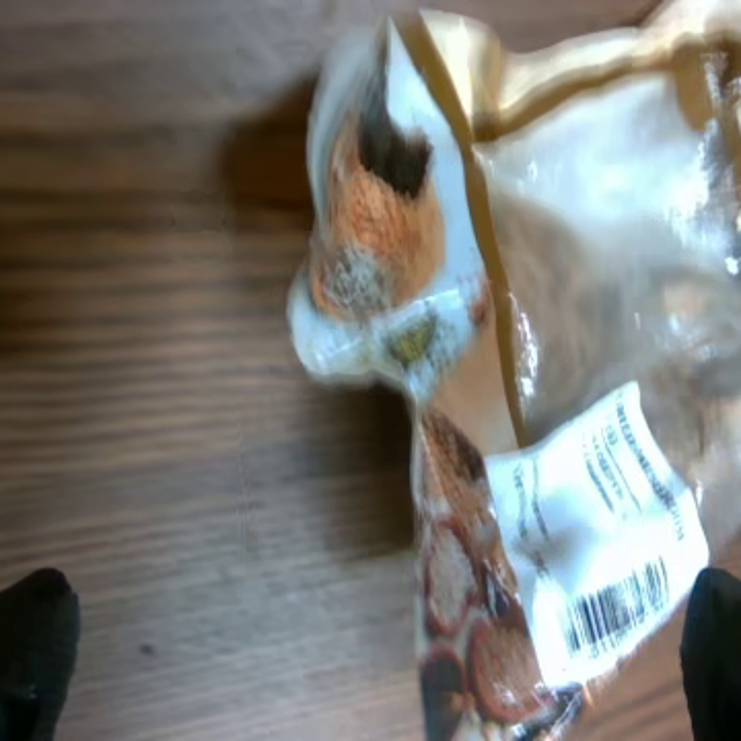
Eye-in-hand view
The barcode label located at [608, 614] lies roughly 3.3cm from the fingertips.
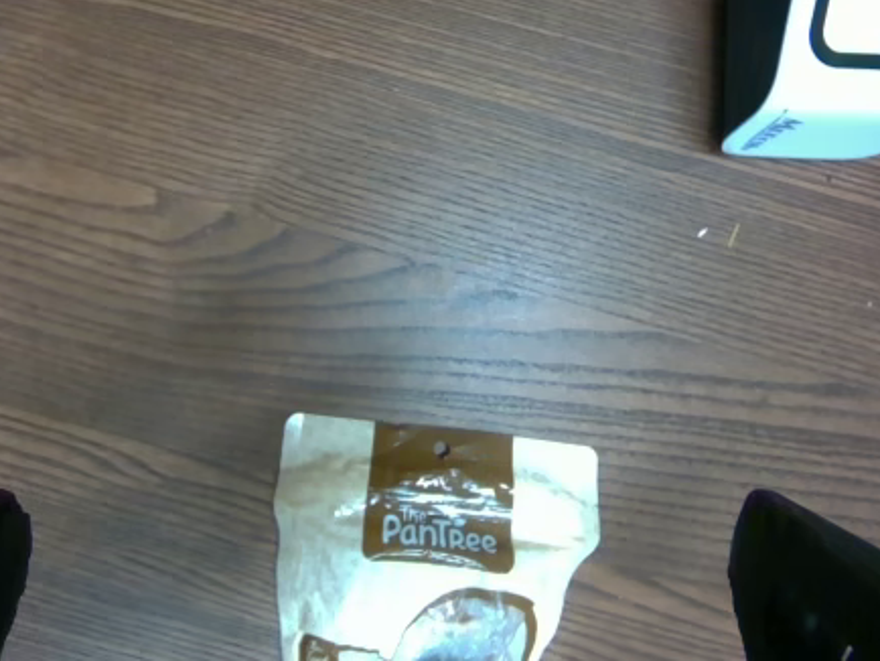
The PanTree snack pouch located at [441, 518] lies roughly 23.1cm from the fingertips.
